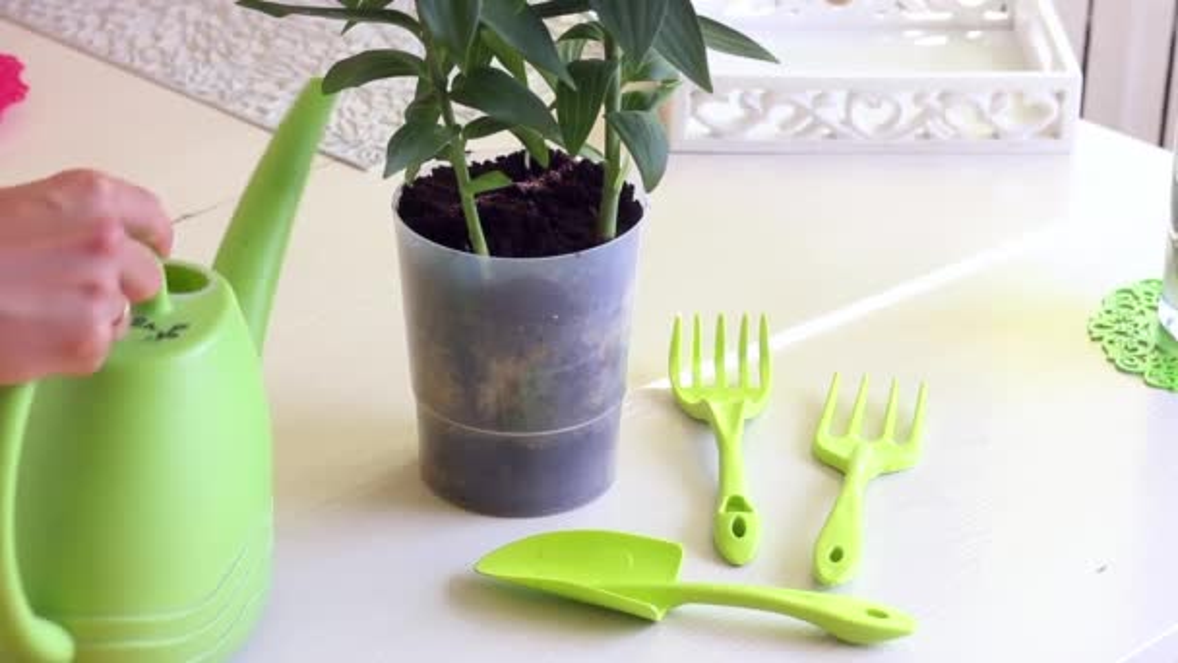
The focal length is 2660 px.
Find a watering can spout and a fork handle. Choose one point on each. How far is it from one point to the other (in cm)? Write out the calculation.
Watering can spout: pixel (272, 208), depth ≈ 138.4 cm
Fork handle: pixel (733, 497), depth ≈ 143.0 cm
Gap in the image plane ≈ 28.7 cm
Depth gap = 143.0 − 138.4 = 4.6 cm
Straight-line distance = √(gap in the image plane² + depth gap²) = √(28.7² + 4.6²) = 29.1 cm
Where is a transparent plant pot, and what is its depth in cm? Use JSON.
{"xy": [518, 369], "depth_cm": 138.3}
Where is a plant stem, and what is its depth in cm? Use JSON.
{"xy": [611, 154], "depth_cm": 136.5}
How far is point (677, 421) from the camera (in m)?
1.519
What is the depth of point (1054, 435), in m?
1.508
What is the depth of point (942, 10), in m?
1.955
